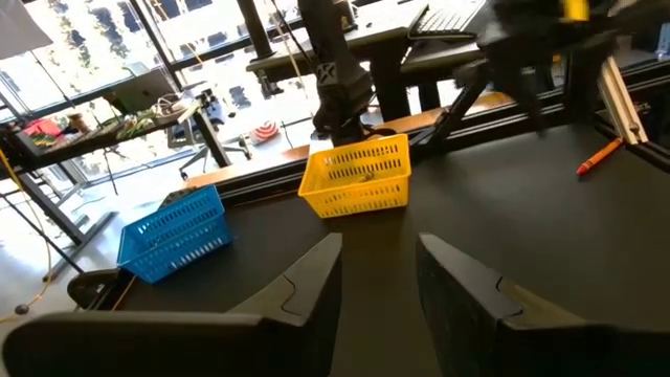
- If this photo were flipped vertically, which side would the orange-red crayon be on, left or right?
- Right
- Suppose the orange-red crayon moved straight down the image without any sideways drift. Would it end up in the right half of the frame?
- Yes
